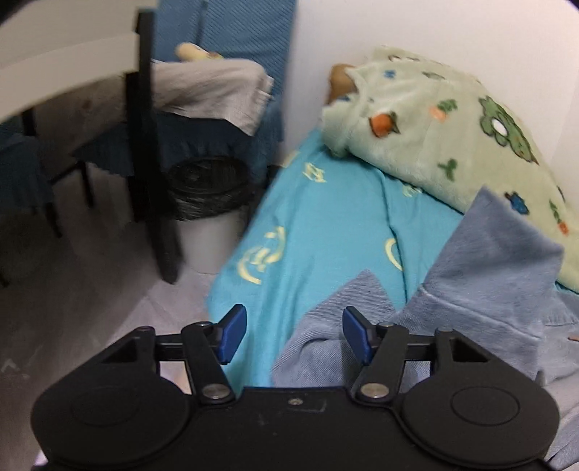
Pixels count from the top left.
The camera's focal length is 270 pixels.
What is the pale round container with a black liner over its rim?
It is a waste bin lined with a black bag.

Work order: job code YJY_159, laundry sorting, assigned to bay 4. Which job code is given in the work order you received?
The job code is YJY_159.

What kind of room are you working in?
You are working in what looks like a bedroom.

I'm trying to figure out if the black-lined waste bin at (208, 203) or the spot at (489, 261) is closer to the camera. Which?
The spot at (489, 261).

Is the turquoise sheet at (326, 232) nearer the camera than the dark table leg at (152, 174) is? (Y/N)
Y.

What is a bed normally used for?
A bed is normally used for sleeping or resting.

